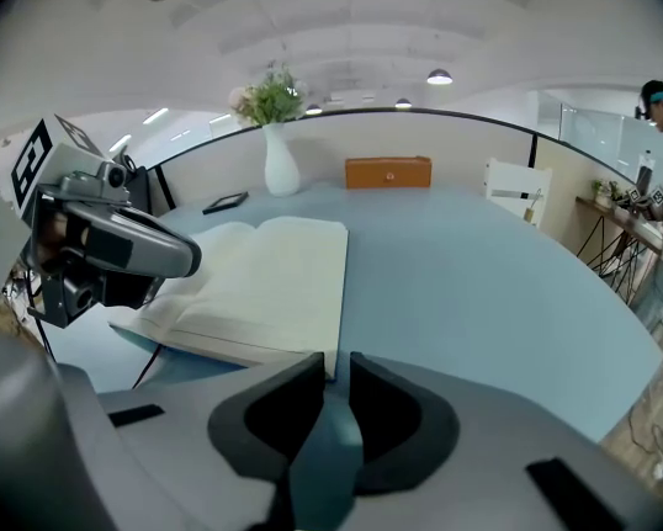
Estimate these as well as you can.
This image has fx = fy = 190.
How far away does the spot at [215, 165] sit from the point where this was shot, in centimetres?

67.7cm

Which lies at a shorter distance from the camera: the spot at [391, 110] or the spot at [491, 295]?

The spot at [491, 295]

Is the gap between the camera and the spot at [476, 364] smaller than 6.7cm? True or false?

False

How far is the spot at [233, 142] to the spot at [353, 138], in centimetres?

47.4cm

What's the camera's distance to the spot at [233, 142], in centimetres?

62.3cm

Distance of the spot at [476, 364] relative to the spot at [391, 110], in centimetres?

77.8cm

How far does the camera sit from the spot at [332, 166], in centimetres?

66.0cm

